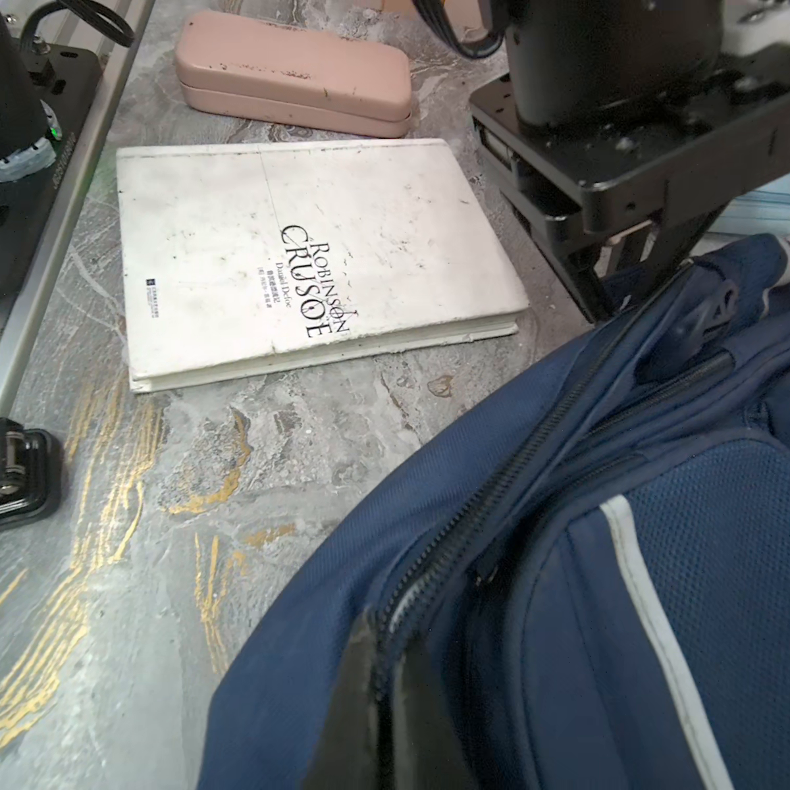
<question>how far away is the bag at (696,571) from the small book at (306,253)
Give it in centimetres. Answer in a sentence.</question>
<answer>I get 21.7 cm.</answer>
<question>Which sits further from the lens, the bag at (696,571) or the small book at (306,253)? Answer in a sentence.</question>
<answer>The small book sits farther back.</answer>
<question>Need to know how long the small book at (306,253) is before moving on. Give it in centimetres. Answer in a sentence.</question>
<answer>It's about 21.2 cm long.</answer>
